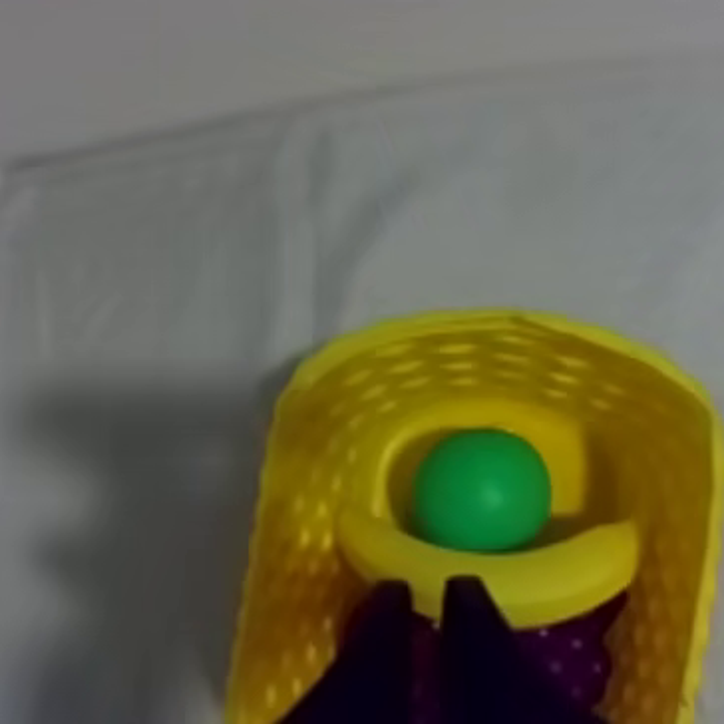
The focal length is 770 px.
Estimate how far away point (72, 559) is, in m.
0.425
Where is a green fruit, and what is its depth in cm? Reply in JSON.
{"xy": [480, 488], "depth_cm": 34.8}
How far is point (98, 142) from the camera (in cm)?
48.3
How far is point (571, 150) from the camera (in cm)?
42.9
